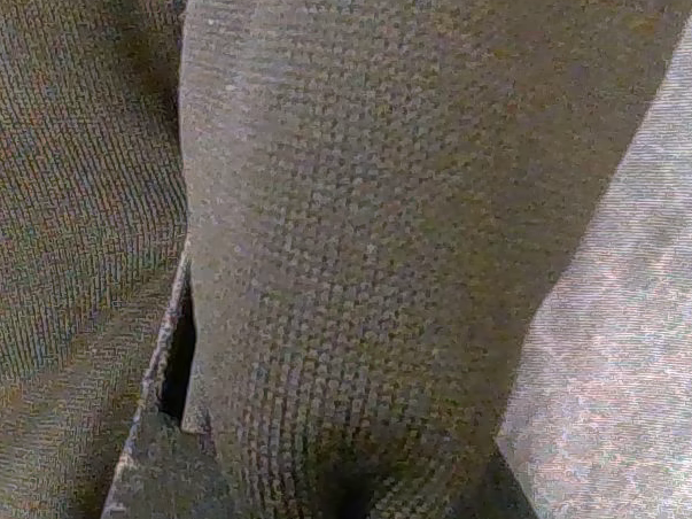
The estimated depth of pixel (621, 204) from the camera is 0.125 m.
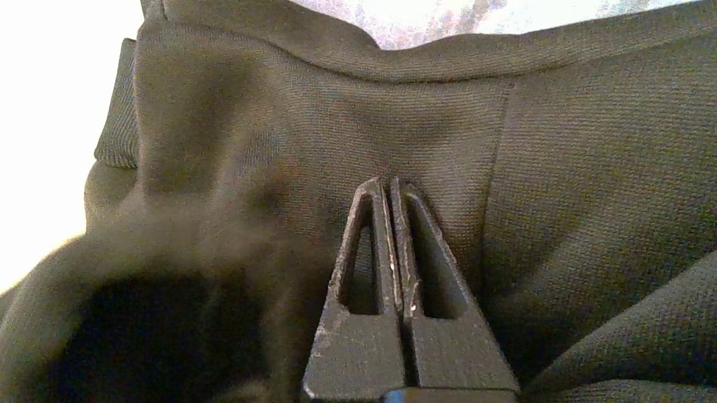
The estimated depth of pixel (316, 132) from the camera is 0.150 m.
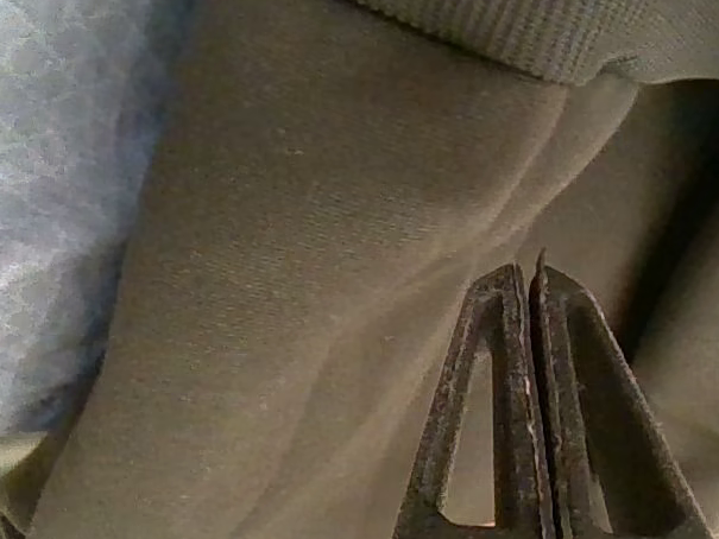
The estimated depth of pixel (61, 496) from the camera is 0.178 m.
